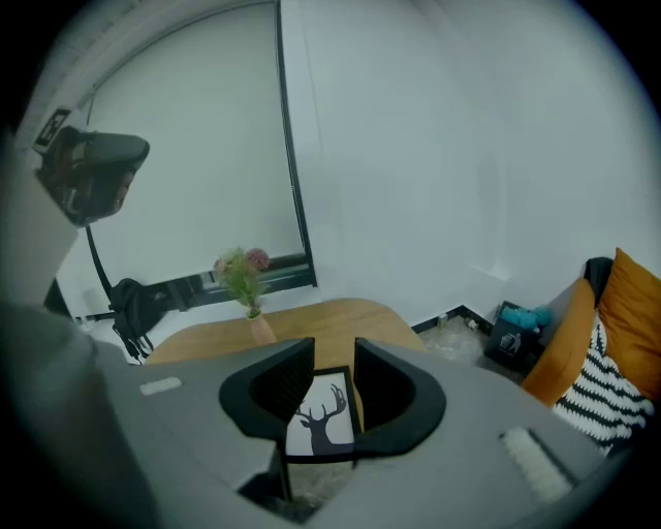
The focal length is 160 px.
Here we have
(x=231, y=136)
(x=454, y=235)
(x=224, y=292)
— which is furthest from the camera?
(x=224, y=292)

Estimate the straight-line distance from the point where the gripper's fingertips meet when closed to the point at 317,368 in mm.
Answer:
300

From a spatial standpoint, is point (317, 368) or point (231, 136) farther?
point (231, 136)

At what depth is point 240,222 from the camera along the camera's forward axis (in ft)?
2.134

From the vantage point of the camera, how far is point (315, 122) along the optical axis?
0.423 meters

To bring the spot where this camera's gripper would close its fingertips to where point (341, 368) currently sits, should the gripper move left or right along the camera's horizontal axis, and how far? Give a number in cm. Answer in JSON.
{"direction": "right", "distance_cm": 2.7}

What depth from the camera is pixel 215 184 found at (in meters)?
0.568

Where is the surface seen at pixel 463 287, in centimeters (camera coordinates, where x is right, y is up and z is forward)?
(81.2, -16.3, 79.8)

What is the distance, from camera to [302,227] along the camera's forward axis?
702mm

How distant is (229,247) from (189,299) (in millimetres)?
544

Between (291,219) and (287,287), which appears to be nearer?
(291,219)

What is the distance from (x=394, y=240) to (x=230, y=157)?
80.1cm

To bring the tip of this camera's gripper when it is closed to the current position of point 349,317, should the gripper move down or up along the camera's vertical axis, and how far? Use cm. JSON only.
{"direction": "down", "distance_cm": 13.1}

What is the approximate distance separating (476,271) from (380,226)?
0.714 metres

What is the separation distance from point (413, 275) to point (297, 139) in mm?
732

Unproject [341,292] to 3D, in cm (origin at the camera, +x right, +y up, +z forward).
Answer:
(3.8, -13.5, 65.8)

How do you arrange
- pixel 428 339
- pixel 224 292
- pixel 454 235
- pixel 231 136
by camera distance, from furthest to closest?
pixel 224 292 > pixel 428 339 > pixel 454 235 > pixel 231 136

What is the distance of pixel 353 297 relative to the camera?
0.677 m

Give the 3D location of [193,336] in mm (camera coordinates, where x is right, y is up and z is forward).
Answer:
(-540, -291, 454)

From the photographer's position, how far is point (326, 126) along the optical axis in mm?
435

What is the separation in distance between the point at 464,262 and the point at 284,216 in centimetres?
99.0

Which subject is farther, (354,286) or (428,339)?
(428,339)

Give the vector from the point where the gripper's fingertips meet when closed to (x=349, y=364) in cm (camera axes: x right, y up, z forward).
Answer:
(4.7, -18.8, 22.1)

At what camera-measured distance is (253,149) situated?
558 millimetres

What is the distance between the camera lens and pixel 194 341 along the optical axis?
1.404 ft

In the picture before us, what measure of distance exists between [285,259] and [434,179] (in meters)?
0.803

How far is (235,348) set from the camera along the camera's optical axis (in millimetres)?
400
